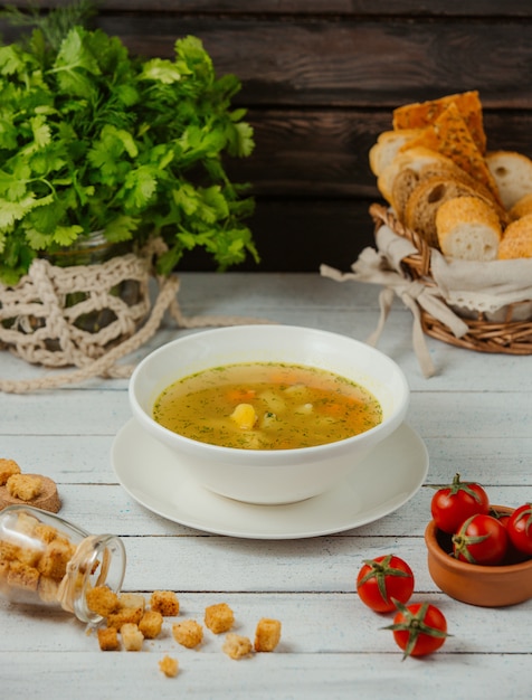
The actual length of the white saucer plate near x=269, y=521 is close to 17.9cm.
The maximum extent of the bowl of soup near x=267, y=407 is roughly 17.4cm.
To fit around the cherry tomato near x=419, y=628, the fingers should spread 2.8cm.
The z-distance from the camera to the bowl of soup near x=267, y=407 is 88.9cm.
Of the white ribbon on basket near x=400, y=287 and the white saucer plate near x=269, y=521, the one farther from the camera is the white ribbon on basket.
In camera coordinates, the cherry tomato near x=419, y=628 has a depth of 73.0cm.
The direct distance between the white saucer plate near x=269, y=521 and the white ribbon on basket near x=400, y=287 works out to 32.4cm.
